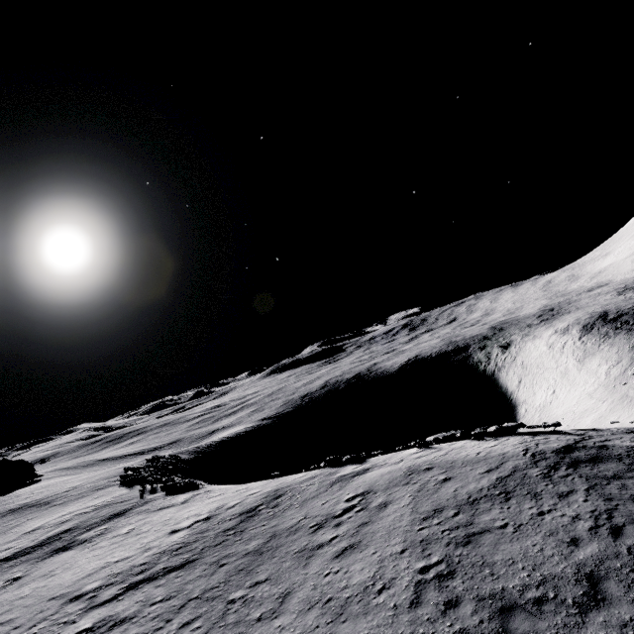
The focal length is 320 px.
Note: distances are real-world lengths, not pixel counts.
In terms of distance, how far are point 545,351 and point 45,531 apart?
280 feet

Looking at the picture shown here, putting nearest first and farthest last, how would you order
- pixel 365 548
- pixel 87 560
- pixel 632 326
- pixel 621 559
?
pixel 621 559
pixel 365 548
pixel 87 560
pixel 632 326

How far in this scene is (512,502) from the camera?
11.2 metres

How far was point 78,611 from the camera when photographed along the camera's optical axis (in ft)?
42.1

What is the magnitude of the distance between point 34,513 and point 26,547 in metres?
14.3

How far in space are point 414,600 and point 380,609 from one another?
36.1 inches

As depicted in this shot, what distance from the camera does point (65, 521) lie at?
27266mm

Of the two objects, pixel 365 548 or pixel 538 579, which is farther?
pixel 365 548

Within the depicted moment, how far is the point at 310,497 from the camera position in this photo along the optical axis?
16375 mm

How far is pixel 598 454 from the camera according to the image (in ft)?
43.3

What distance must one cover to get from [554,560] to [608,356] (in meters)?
65.4

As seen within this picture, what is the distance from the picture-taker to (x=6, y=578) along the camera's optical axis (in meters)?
18.9

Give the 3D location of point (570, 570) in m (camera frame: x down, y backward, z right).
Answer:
(6.39, -8.01, 6.39)

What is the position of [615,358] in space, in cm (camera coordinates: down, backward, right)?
(706, -5441, 5126)

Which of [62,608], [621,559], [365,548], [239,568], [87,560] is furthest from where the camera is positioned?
[87,560]

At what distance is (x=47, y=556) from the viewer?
66.8ft

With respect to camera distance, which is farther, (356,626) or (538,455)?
(538,455)

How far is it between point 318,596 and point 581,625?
6.45 metres

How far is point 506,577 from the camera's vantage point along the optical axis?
829cm

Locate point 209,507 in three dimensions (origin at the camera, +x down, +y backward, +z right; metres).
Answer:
(11.80, -19.61, -6.65)

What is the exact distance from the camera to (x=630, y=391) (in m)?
46.2

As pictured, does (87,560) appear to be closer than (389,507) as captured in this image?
No

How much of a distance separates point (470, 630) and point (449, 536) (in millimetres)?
3251
